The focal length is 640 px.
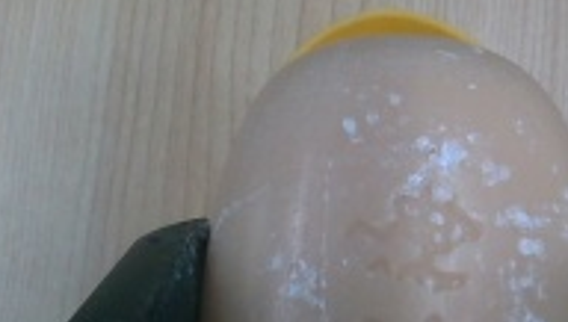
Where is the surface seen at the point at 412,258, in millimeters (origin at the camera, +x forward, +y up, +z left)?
(68, -11, -14)

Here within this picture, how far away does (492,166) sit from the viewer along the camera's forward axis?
7.4 cm

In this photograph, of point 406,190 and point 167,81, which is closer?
point 406,190

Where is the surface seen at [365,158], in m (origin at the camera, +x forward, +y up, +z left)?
(0.074, 0.000, -0.010)

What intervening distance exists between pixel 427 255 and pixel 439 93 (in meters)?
0.022

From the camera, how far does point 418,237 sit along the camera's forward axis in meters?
0.069

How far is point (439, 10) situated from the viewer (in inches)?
8.02

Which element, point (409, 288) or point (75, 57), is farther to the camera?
point (75, 57)

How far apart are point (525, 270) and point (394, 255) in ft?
0.051

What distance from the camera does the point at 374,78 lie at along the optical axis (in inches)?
3.16

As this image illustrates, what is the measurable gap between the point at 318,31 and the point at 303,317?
146mm

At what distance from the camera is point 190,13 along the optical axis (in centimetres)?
20.7

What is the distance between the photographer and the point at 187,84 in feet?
0.651

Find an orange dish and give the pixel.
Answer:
[374,31]

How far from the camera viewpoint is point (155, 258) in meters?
0.083

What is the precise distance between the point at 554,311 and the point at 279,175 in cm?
3.6

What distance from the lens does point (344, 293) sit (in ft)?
0.224

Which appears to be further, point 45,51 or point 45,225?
point 45,51
